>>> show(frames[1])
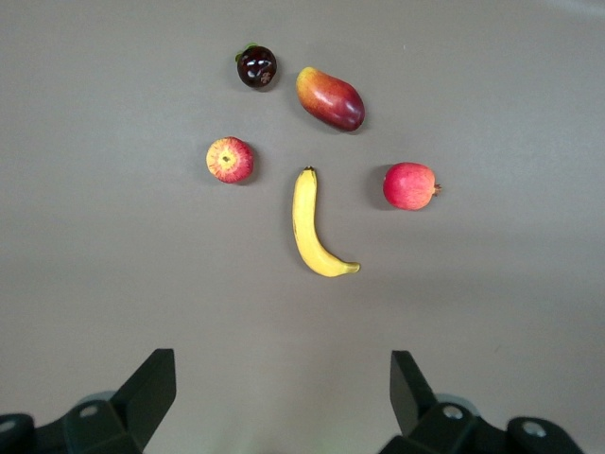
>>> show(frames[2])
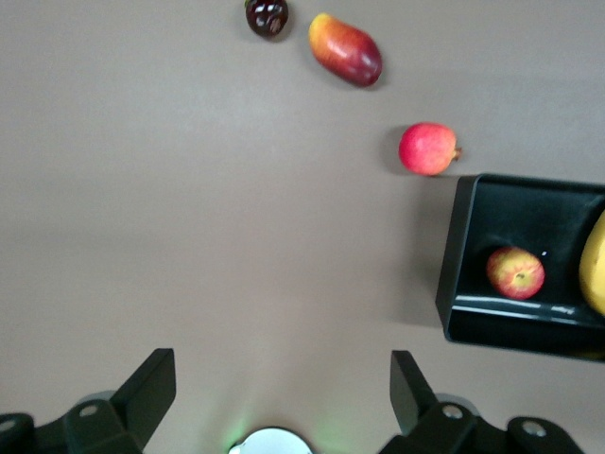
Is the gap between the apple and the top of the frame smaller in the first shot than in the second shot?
Yes

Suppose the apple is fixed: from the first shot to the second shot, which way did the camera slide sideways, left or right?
Left

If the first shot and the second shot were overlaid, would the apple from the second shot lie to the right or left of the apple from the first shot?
Right

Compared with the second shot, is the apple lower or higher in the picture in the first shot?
Higher

